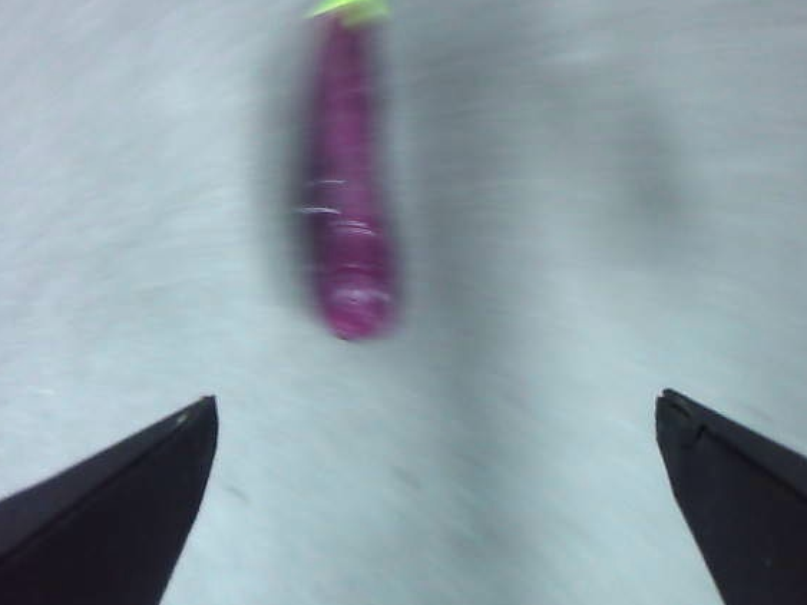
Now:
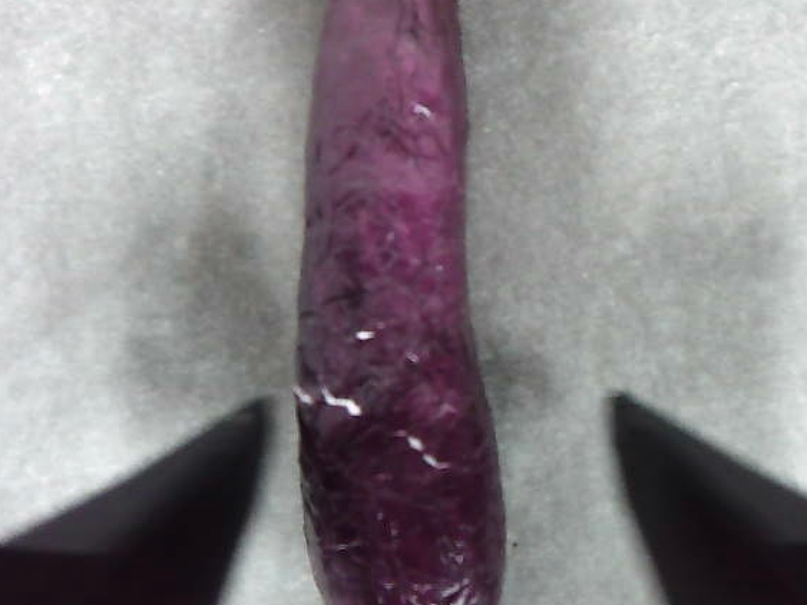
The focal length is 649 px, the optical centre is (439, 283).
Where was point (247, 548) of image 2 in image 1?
[261, 329]
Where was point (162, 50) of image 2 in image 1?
[222, 84]
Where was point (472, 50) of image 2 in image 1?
[378, 80]
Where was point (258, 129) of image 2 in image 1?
[270, 121]
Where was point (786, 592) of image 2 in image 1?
on the gripper
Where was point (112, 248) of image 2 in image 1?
[194, 182]
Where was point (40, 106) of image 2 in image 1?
[158, 113]
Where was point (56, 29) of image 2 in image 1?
[167, 75]
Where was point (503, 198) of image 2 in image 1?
[393, 151]
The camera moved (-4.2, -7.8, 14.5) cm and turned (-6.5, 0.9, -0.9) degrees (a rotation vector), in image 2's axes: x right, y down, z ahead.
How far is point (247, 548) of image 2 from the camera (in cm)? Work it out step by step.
Same point in image 1: (261, 329)
Lens distortion: small
Without the rotation = (261, 329) rotated by (6.5, -0.9, 0.9) degrees = (250, 252)
Parallax in y = 252 − 548 = -296 px
Pixels from centre = 252 − 283 = -31 px
Depth = (focal length × move down − pixels from centre × move ahead) / parallax = (649 × (-7.8) − (-31) × 14.5) / (-296) = (-5062.2 − (-449.5)) / (-296) = -4612.7 / (-296) = 15.6 cm
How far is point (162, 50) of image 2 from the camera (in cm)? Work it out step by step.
Same point in image 1: (222, 84)
Lens distortion: small
Without the rotation = (222, 84) rotated by (6.5, -0.9, 0.9) degrees = (205, -5)
Parallax in y = -5 − 50 = -55 px
Pixels from centre = -5 − 283 = -288 px
Depth = (focal length × move down − pixels from centre × move ahead) / parallax = (649 × (-7.8) − (-288) × 14.5) / (-55) = (-5062.2 − (-4176)) / (-55) = -886.2 / (-55) = 16.1 cm
